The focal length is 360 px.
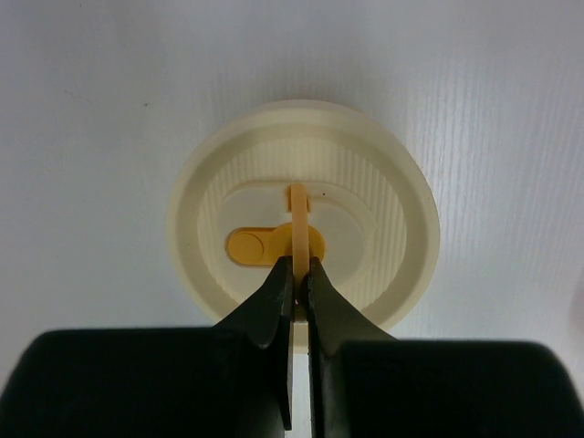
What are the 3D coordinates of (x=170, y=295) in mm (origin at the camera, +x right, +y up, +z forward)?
(-94, -56, 263)

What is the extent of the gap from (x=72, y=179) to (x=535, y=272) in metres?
0.327

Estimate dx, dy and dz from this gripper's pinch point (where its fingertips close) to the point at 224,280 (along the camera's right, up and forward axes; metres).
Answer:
(-0.032, -0.007, 0.005)

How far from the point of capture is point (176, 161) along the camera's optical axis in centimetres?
22.7

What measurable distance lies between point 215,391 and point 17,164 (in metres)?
0.267

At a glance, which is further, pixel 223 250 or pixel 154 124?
pixel 154 124

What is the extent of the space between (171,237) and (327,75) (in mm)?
132

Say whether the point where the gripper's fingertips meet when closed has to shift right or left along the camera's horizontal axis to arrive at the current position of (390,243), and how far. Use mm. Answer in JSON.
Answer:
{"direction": "right", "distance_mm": 38}

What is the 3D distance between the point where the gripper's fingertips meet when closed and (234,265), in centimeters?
2.7

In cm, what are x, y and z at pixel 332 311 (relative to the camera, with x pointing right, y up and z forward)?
(0.9, -2.3, 8.8)

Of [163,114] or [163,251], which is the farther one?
[163,251]

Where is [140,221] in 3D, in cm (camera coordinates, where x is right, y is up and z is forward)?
(-10.6, -0.1, 24.2)

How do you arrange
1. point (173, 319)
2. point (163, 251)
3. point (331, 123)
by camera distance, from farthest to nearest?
1. point (173, 319)
2. point (163, 251)
3. point (331, 123)

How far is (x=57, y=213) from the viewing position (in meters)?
0.240

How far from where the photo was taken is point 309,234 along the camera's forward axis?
14.0cm

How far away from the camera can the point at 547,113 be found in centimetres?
21.6

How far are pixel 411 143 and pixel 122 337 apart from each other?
0.217 m

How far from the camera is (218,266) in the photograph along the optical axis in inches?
6.01

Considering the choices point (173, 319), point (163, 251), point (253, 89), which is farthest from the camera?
point (173, 319)

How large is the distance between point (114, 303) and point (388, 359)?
0.916ft

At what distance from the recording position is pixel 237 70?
208 mm

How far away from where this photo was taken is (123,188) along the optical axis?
0.234 metres

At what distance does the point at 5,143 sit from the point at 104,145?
0.206 ft

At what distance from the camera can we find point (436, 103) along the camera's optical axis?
215mm

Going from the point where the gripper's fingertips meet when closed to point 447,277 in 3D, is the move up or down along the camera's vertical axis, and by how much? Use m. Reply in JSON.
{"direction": "down", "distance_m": 0.023}

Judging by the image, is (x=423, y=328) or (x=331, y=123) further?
(x=423, y=328)

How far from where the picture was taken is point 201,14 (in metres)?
0.198
